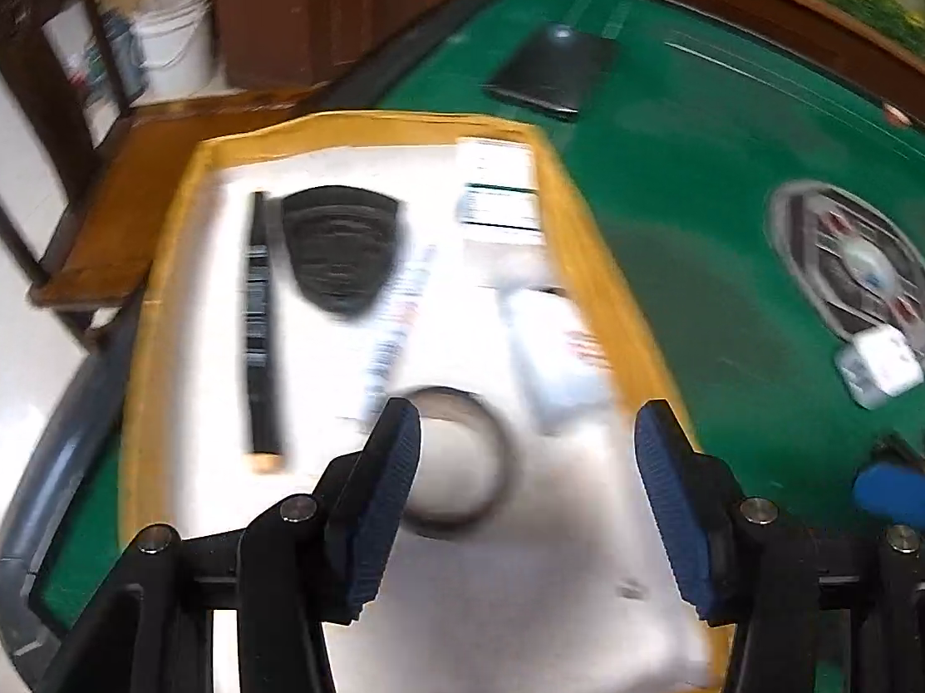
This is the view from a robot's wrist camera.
Work out which of the white box and the yellow-rimmed tray is closer to the camera.
The yellow-rimmed tray.
What is the depth value of the black tape roll?
7.5 in.
How wide is the white bottle, for grasping purposes?
1.4 in.
Tell me the actual length of the white bottle.
2.3 in.
Could you estimate how far the black marker is from the camera?
7.5 in.
Between the white paint pen at pixel (394, 336) and the black tape roll at pixel (452, 464), how far is it?
2.4 in.
How far from the black marker at pixel (261, 336) is the white bottle at pixel (556, 361)?
4.8 in.
